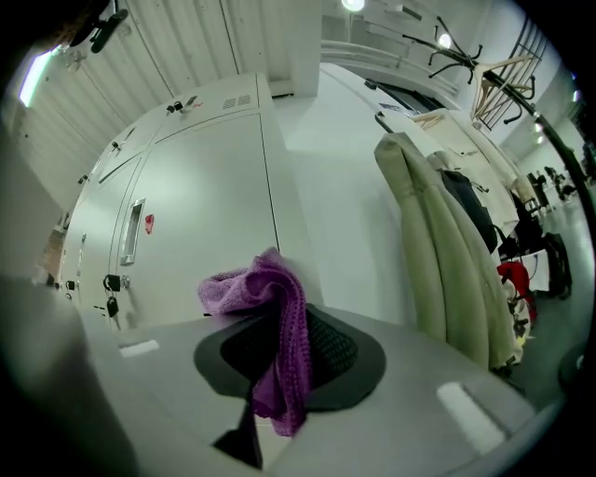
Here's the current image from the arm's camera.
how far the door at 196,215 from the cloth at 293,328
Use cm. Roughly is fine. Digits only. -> 16
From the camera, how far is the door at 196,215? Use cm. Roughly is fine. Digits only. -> 15
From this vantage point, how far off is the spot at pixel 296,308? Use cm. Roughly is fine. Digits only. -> 9
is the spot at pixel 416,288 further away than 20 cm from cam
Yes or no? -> yes
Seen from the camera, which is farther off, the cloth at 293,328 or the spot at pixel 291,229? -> spot at pixel 291,229
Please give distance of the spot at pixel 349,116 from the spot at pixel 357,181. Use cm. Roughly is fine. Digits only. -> 79
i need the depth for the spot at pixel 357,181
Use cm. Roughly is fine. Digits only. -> 70
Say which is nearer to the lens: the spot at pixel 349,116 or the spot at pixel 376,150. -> spot at pixel 376,150
